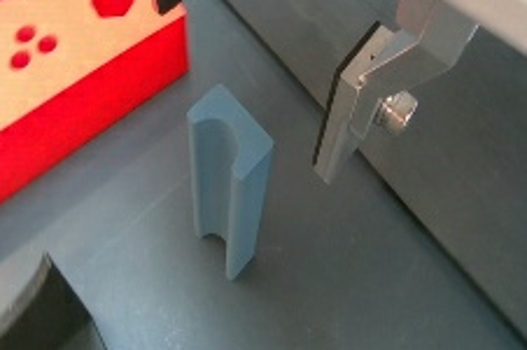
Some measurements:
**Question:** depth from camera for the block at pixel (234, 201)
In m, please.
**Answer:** 0.177 metres or so.

